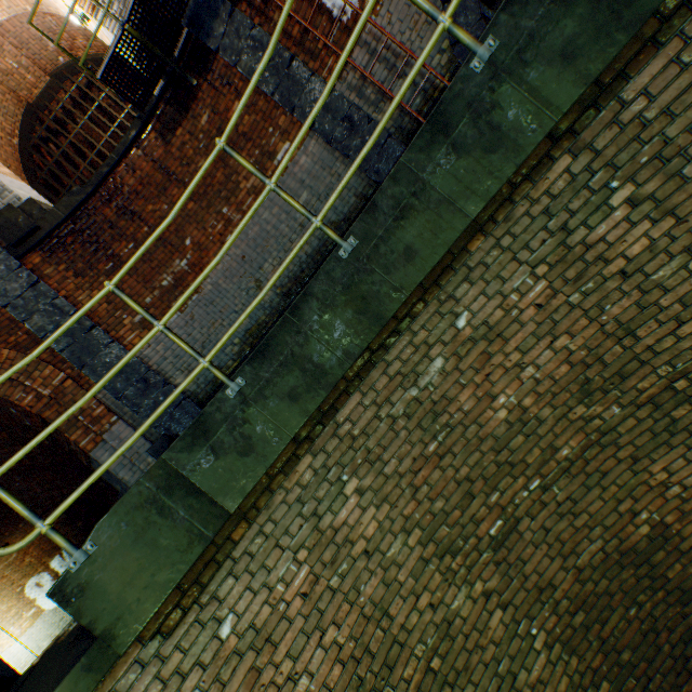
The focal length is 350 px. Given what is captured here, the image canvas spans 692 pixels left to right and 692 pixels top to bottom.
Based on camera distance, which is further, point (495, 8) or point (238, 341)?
point (238, 341)

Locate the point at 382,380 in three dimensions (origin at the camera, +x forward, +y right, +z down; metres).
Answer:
(3.16, 0.33, 0.31)

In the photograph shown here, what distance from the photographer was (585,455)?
309cm

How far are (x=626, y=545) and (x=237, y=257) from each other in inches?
255

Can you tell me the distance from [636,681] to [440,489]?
2.50m

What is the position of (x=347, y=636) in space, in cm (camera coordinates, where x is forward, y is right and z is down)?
(283, 1, 238)

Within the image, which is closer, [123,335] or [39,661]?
[39,661]

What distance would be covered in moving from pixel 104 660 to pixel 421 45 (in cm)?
733

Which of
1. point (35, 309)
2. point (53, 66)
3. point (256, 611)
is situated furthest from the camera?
point (53, 66)

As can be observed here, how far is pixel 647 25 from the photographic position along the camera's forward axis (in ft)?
6.63

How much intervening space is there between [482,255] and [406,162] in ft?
3.20

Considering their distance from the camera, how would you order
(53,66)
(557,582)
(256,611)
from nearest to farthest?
1. (256,611)
2. (557,582)
3. (53,66)

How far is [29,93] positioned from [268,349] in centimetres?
1130

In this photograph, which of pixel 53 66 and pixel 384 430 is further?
pixel 53 66

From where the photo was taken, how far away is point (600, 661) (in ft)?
10.3

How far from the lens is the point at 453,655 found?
297cm

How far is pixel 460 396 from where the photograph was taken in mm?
3123

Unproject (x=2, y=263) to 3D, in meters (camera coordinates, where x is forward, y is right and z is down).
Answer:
(5.68, -5.64, -1.36)

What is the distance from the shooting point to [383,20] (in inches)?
194

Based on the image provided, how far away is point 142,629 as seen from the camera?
2.22 metres

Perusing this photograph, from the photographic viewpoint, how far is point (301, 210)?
2.69m

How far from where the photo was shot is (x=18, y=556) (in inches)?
559

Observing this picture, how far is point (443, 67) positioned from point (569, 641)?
6.92m
